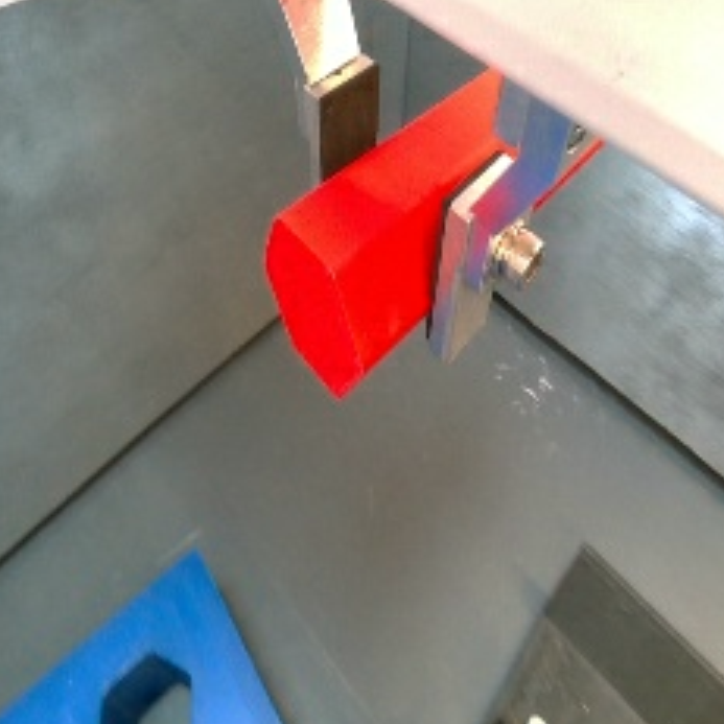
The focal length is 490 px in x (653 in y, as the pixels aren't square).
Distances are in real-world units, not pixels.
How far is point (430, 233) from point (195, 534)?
241mm

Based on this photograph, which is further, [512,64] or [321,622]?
[321,622]

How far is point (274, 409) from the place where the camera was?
0.359m

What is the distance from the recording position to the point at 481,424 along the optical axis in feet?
1.176

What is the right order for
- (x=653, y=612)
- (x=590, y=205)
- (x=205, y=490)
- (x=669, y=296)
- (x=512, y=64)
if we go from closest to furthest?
(x=512, y=64) < (x=653, y=612) < (x=205, y=490) < (x=669, y=296) < (x=590, y=205)

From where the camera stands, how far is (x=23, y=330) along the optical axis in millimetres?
297

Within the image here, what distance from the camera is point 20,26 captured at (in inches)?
11.60

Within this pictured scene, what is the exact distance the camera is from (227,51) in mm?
365

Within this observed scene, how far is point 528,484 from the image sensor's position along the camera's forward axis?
0.336 metres

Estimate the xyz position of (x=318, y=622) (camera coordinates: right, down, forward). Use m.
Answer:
(-0.026, 0.115, 0.287)

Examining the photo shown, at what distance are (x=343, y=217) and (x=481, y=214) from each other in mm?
35

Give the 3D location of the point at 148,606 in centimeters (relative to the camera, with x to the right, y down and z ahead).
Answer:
(-10.5, 9.1, 24.0)

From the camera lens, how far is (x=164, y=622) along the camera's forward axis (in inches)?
9.30

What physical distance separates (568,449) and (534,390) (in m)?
0.043

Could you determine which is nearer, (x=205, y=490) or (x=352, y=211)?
(x=352, y=211)

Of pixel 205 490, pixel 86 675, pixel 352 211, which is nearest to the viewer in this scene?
pixel 352 211

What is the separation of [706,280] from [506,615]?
0.227 m

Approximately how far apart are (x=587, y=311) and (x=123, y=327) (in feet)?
1.111

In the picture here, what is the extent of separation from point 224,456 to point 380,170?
0.243 meters

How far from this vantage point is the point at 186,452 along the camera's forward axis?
339 mm

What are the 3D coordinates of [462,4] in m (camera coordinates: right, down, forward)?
(0.016, -0.042, 0.077)

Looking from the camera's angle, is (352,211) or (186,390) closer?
(352,211)

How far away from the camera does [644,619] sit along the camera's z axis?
0.855ft
